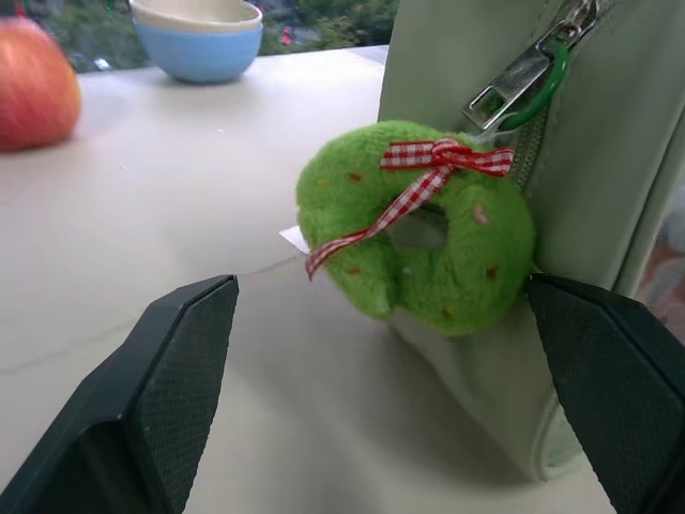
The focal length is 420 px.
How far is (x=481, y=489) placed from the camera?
135 millimetres

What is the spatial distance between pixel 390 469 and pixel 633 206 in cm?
11.0

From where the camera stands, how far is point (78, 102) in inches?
11.59

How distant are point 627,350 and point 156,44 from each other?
469 mm

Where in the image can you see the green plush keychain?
[422,229]

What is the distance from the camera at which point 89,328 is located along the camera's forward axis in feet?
0.60

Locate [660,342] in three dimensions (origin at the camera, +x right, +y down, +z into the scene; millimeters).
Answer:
(51, 13, 66)

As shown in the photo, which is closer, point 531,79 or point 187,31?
point 531,79

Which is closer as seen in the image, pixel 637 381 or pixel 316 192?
pixel 637 381

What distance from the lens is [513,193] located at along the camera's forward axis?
100 mm

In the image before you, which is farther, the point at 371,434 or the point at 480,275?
the point at 371,434

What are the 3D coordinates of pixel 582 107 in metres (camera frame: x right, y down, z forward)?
(0.052, -0.033, 0.090)

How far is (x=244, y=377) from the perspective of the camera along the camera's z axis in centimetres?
16.8

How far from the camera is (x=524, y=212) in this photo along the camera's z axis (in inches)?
3.96

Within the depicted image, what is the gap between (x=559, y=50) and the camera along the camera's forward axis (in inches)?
3.67

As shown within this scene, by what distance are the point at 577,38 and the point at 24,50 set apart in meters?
0.32

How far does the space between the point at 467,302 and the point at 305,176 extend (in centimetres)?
6.0

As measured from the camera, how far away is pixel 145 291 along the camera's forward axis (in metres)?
0.20
